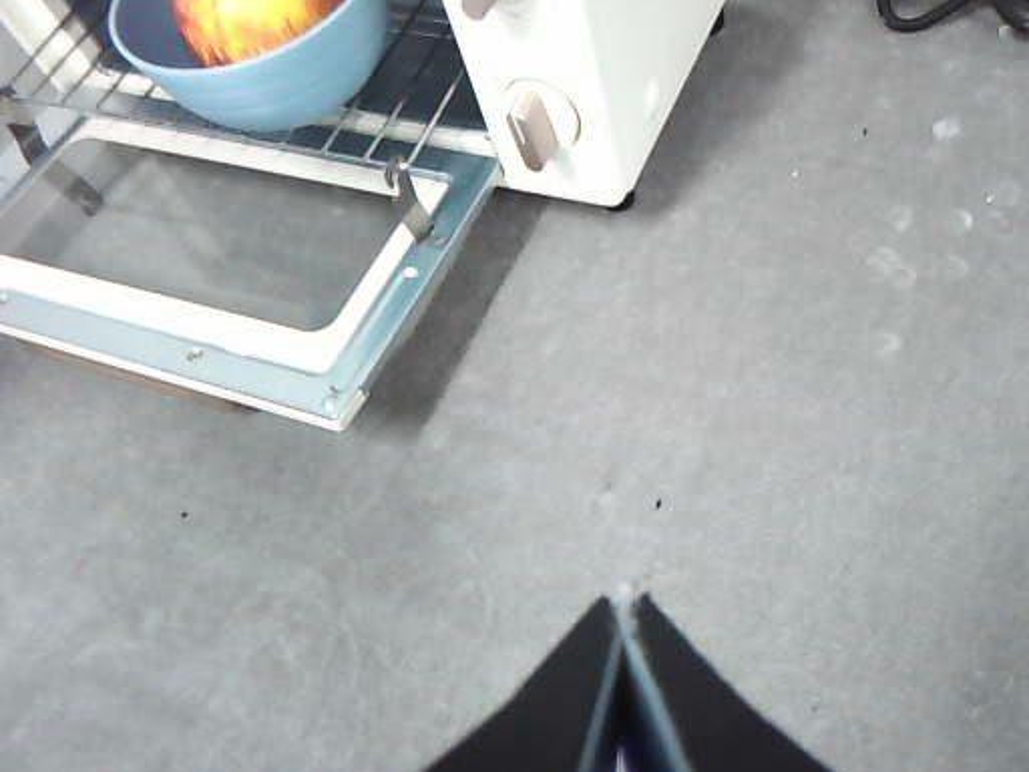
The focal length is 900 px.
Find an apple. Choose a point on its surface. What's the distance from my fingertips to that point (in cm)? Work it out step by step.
Where the fingertips would meet: pixel (626, 618), depth ≈ 13.4 cm
Apple: pixel (238, 13), depth ≈ 36.3 cm
Forward = object depth − fingertip depth = 36.3 − 13.4 = 22.9 cm
Right of the fingertips ≈ -15.5 cm
Down from the fingertips ≈ -19.8 cm
Straight-line distance = √(forward² + right² + down²) = √(22.9² + (-15.5)² + (-19.8)²) = 34.0 cm
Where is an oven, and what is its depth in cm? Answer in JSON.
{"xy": [523, 75], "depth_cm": 38.5}
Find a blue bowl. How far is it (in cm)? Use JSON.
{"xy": [292, 85], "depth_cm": 37.0}
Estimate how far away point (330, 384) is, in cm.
38.8
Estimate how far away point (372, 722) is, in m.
0.356
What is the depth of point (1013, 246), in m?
0.425
